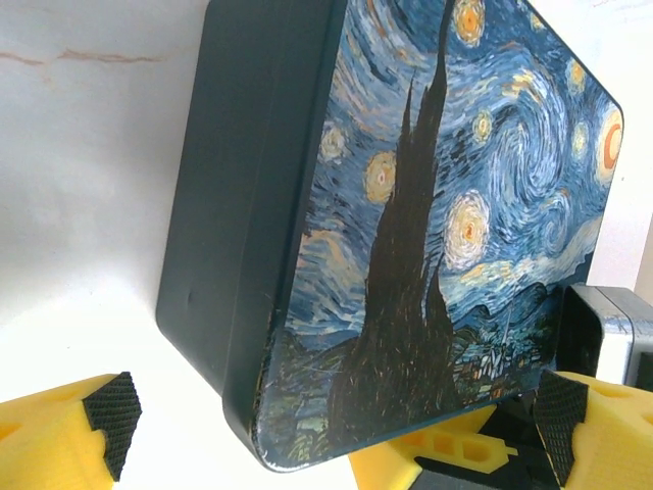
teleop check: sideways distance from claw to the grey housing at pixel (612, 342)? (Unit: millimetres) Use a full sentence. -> The lateral shift required before the jaws line up with the grey housing at pixel (612, 342) is 94 mm right.
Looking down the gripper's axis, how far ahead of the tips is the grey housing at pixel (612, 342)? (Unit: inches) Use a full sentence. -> The grey housing at pixel (612, 342) lies ahead of the gripper tips, along the gripper axis, by 1.5 in.
